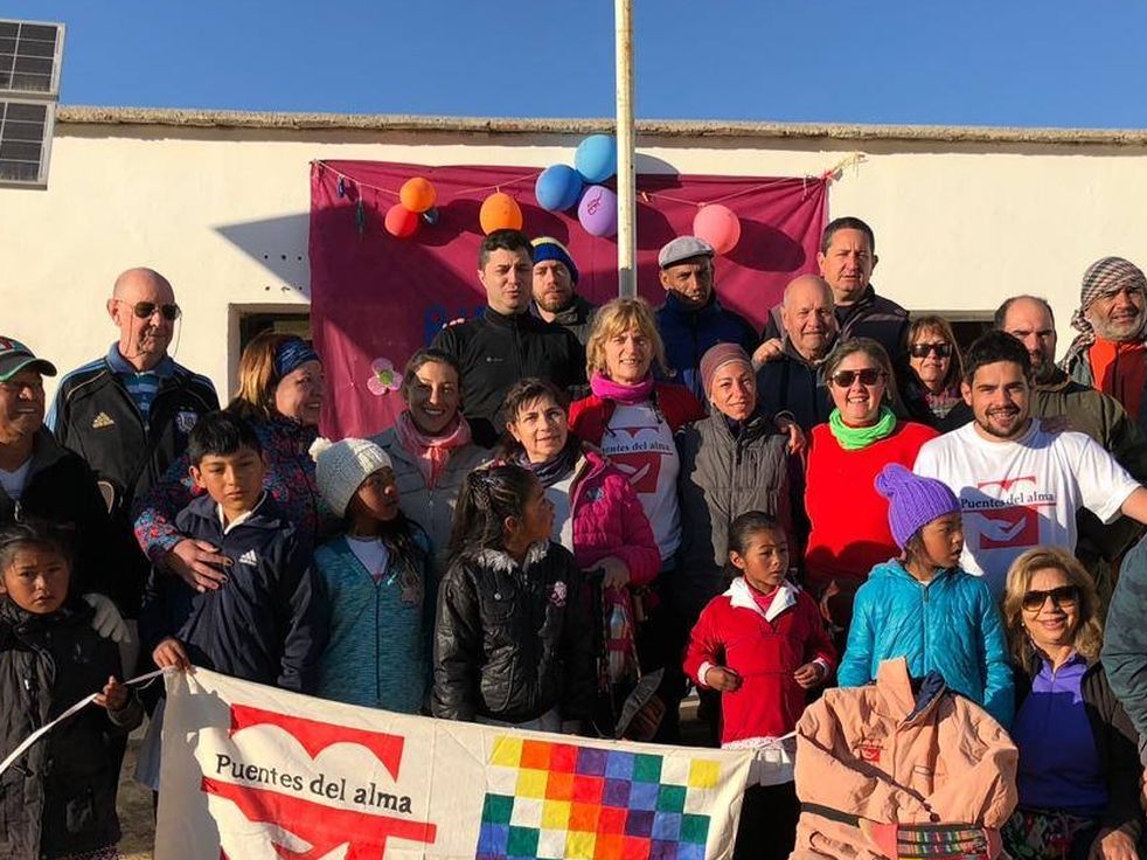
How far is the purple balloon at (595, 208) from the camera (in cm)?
716.8
